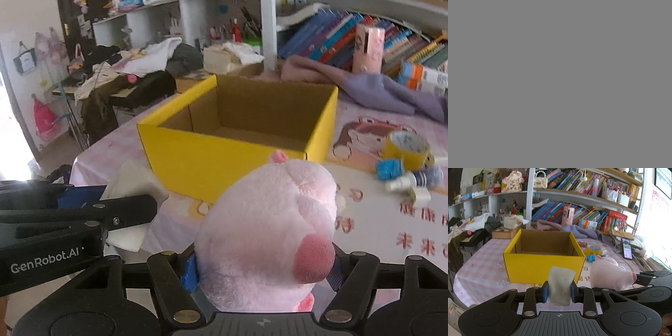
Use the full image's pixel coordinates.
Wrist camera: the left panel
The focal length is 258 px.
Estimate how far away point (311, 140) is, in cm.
26.6
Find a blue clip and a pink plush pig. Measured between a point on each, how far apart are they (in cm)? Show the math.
Blue clip: pixel (389, 169), depth ≈ 37.7 cm
Pink plush pig: pixel (271, 227), depth ≈ 9.7 cm
Offset in the image plane ≈ 20.1 cm
Depth offset = 37.7 − 9.7 = 28.0 cm
Straight-line distance = √(offset in the image plane² + depth offset²) = √(20.1² + 28.0²) = 34.5 cm
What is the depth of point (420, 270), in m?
0.074
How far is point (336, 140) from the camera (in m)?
0.481
